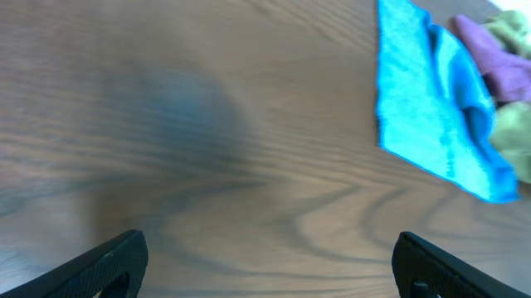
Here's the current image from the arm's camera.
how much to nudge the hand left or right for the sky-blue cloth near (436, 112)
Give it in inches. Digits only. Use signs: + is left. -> -10.0
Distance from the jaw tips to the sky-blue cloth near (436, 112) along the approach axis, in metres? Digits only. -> 0.316
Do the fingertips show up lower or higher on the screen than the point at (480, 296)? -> higher
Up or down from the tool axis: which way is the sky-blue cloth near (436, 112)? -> down
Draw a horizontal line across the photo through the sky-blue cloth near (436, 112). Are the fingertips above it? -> no
